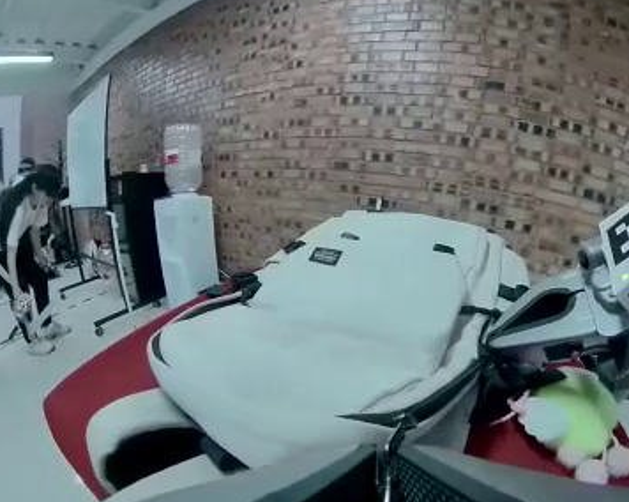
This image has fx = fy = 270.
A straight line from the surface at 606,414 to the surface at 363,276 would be 30.6 cm long.
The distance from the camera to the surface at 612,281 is 11.3 cm.
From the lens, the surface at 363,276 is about 33.0 cm away.
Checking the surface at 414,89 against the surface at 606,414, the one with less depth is the surface at 606,414.
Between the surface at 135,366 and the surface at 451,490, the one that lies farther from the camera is the surface at 135,366.
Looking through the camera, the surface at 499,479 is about 4.5 cm away.
